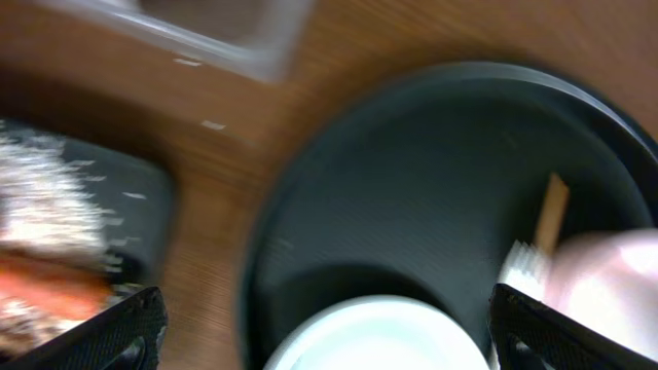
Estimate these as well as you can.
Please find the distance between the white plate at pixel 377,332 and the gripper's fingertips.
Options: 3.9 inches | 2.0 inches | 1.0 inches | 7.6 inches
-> 7.6 inches
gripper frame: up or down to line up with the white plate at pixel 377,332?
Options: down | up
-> down
